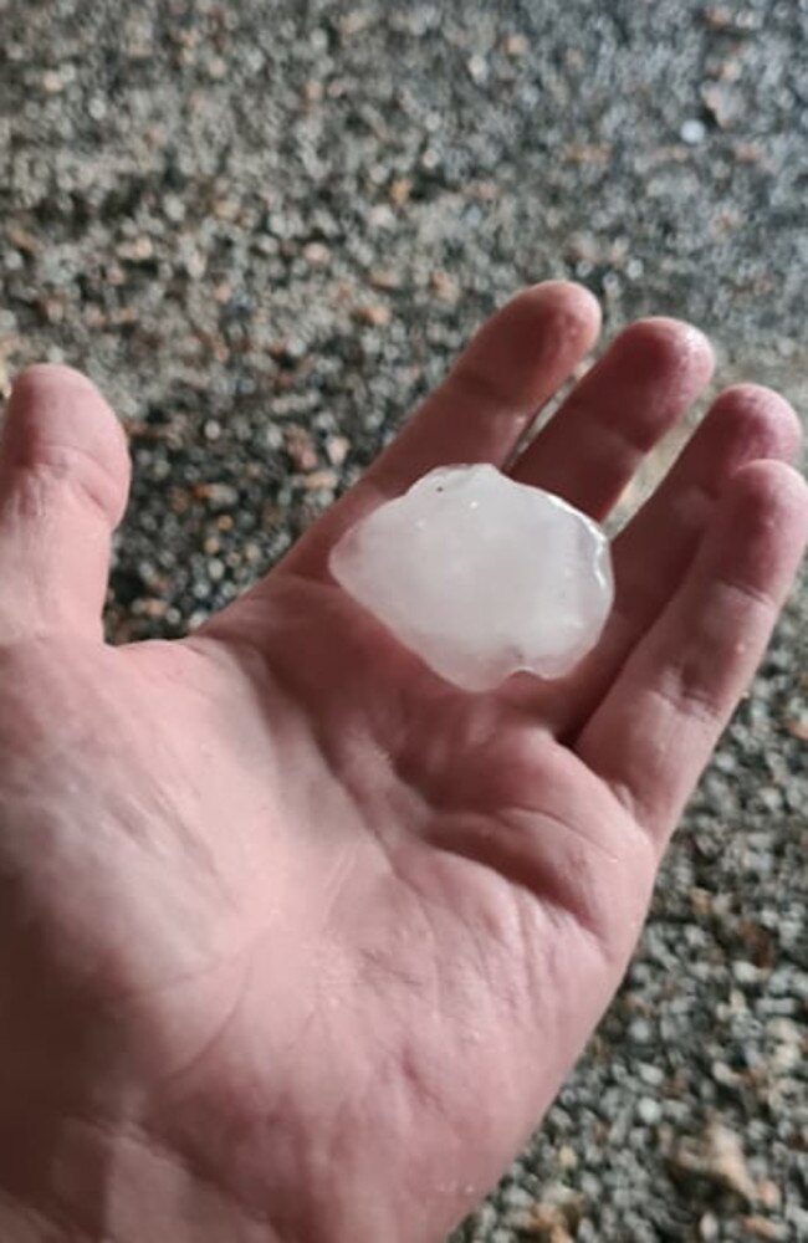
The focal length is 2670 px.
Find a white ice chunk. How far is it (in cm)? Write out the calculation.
Location: (481, 576)
Edge pixels: (339, 541), (610, 605)
Apparent size = √((610 - 339)² + (605 - 541)²) = 278 px
True size ≈ 4.5 cm
Distance from the camera = focal length · true size / apparent size = 2670 · 4.5 / 278 = 43.2 cm
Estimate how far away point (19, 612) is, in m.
0.39
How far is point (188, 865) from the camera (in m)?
0.39
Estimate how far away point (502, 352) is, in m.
0.45
